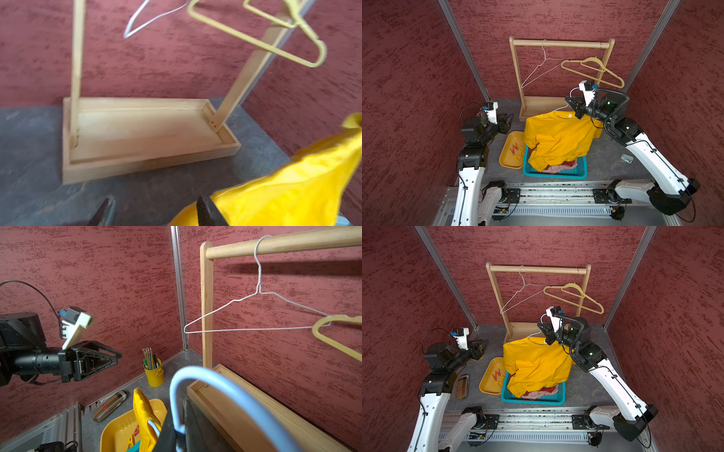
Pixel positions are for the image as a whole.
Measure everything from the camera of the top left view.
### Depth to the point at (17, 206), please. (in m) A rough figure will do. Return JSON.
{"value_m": 0.35}

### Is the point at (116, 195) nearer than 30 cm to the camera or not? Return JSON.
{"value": false}

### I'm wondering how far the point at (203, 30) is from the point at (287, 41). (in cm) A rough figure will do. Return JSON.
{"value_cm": 45}

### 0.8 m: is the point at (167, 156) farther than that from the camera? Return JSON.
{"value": false}

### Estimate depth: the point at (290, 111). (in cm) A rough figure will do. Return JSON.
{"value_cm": 89}

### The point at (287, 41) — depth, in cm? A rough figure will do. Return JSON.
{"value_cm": 87}

